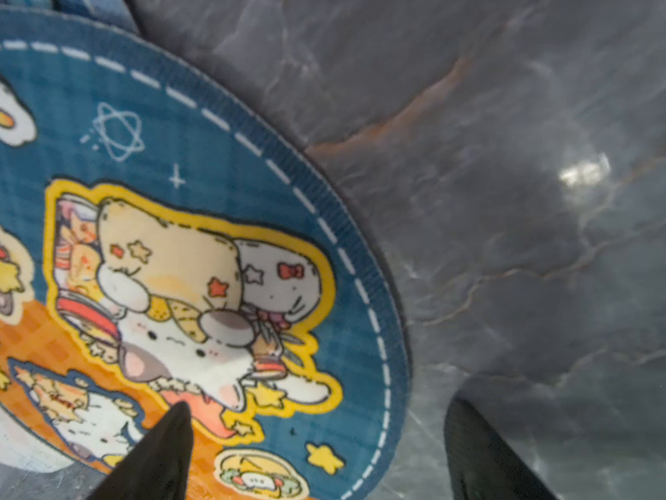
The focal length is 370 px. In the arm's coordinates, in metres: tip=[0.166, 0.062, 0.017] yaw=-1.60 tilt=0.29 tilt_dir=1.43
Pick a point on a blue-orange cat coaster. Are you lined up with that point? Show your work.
Blue-orange cat coaster: at (142, 248)
Spot straight below the gripper: (326, 400)
Gap right in the image ≈ -0.050 m
Gap up in the image ≈ 0.039 m
Image right, in the arm's axes = (cos(yaw), sin(yaw)) = (cos(-1.60), sin(-1.60)) = (-0.029, -1.000)
Image up, in the arm's axes = (-sin(yaw), cos(yaw)) = (1.000, -0.029)
Move = gap right × image right + gap up × image up = -0.050 × (-0.029, -1.000) + 0.039 × (1.000, -0.029) = (0.040, 0.049) m
Goal = tip + move = (0.166, 0.062) + (0.040, 0.049) = (0.206, 0.111) m
Distance to move = √(0.040² + 0.049²) = 0.063 m
Lined up (within 0.02 m)? 0.063 ≥ 0.02, so no
